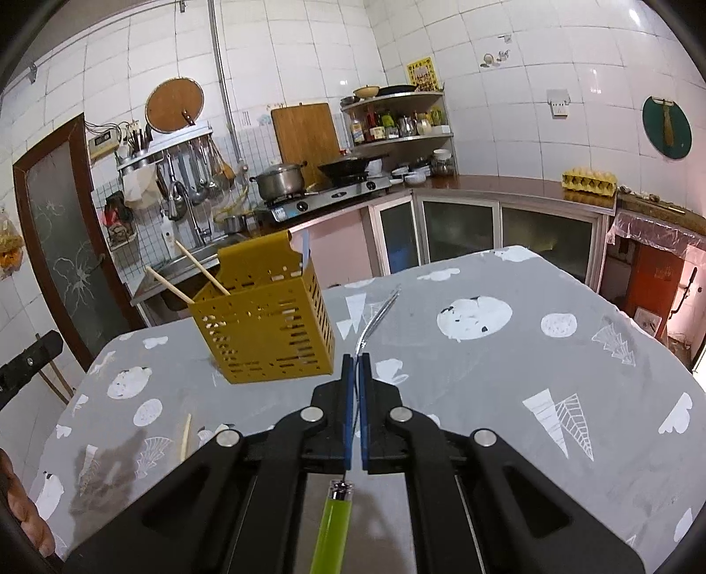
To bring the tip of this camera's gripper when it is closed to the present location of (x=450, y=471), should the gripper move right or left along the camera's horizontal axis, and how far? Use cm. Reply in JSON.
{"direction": "right", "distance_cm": 2.3}

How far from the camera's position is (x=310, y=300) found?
0.291m

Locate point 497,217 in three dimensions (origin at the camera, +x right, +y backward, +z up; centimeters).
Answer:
(66.5, -111.2, 33.9)

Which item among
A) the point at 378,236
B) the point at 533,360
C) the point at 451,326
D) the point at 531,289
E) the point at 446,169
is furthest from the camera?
the point at 446,169

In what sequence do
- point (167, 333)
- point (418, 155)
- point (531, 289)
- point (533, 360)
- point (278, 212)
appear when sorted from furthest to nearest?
point (418, 155)
point (278, 212)
point (167, 333)
point (531, 289)
point (533, 360)

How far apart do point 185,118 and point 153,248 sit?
788mm

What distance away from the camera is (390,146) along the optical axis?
190.0 centimetres

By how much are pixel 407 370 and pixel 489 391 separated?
9.8 centimetres

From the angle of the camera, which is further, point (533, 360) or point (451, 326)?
point (451, 326)

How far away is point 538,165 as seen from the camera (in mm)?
1245

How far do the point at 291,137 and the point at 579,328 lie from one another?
178.2 centimetres

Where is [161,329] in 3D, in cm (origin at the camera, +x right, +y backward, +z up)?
(-45.3, -51.8, -9.2)

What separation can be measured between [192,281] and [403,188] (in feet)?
4.120

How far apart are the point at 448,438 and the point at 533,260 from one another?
20.27 inches

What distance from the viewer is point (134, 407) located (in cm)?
29.8

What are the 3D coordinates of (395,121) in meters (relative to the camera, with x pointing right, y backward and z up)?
(0.300, -1.706, 1.232)

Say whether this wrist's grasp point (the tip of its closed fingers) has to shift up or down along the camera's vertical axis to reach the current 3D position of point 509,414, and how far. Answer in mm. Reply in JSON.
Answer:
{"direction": "down", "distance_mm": 83}

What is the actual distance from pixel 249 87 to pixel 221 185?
69.8cm

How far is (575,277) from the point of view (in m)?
0.904

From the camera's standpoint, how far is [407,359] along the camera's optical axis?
317mm

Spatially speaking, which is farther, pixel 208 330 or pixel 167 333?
pixel 167 333

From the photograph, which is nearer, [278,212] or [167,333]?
[167,333]

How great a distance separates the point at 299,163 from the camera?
4.150ft

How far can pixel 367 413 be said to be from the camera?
8.3 centimetres

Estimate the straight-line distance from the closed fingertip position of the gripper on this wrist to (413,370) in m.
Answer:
0.192

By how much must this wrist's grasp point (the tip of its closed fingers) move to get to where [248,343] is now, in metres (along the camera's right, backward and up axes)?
(-0.129, -0.177, -0.028)

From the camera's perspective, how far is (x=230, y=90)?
1217 mm
